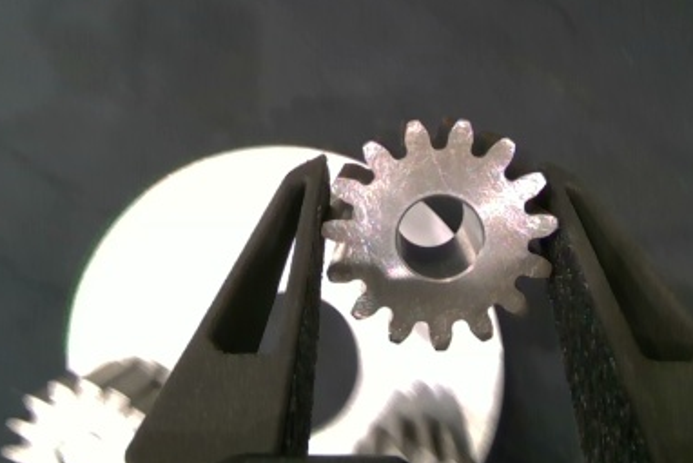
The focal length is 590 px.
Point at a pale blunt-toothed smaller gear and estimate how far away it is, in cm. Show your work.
Pixel: (439, 282)
Edge pixels: (329, 239), (552, 231)
Size in the image = √((552 - 329)² + (239 - 231)²) = 223 px
Actual size ≈ 4.0 cm
Distance = focal length × actual size / size in the image = 590 × 4.0 / 223 = 10.6 cm
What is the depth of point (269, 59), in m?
0.198
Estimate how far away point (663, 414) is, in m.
0.070
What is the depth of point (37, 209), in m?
0.199
